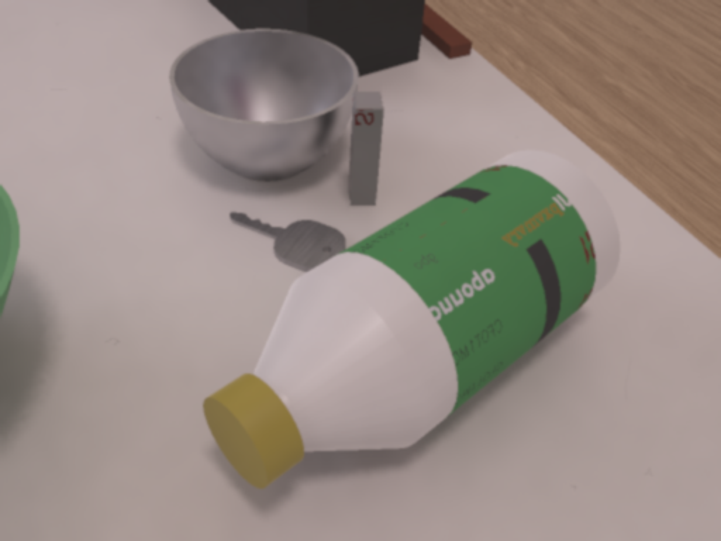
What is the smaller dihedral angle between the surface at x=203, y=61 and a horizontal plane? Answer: ~83 degrees.
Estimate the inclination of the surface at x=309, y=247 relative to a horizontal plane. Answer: ~0 degrees.
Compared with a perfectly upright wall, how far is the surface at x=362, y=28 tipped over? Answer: ~0 degrees.
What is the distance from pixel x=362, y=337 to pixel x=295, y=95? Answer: ~20.0 cm.
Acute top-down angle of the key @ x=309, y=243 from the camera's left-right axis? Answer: ~27 degrees.
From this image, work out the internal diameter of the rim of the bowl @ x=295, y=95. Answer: ~7.9 cm.
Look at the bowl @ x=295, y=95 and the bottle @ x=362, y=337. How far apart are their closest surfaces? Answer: ~6.6 cm.
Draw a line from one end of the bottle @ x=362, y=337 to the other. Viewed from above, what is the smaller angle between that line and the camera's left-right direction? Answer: ~43 degrees.
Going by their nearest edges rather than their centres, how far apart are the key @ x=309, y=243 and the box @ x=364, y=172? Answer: ~1.9 cm.
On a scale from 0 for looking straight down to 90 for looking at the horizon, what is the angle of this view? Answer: ~46 degrees.
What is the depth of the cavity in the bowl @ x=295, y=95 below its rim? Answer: ~4.2 cm.
